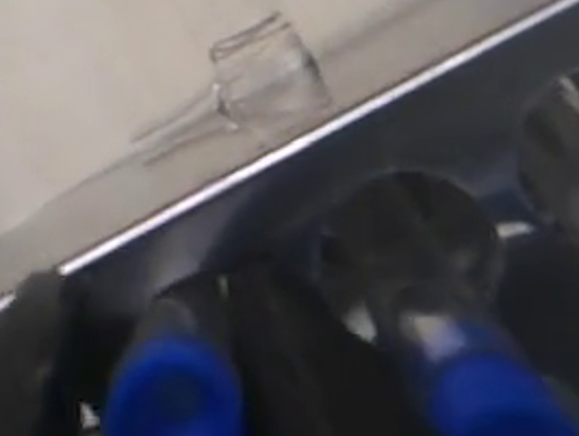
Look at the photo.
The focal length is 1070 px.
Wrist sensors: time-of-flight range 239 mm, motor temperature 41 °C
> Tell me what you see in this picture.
A small transparent piece lies on a pale surface next to a bright, straight edge, with dark, blurry parts and two bright blue rounded pieces in the foreground.
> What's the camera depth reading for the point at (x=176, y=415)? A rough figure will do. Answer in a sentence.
Its depth is about 4 inches.
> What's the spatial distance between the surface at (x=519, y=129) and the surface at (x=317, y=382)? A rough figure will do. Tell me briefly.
2 inches
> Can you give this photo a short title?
Clear Object Beside a Dark Edge
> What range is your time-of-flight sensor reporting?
My time-of-flight sensor is reporting 239 mm.
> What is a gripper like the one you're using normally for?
Grasping and holding objects
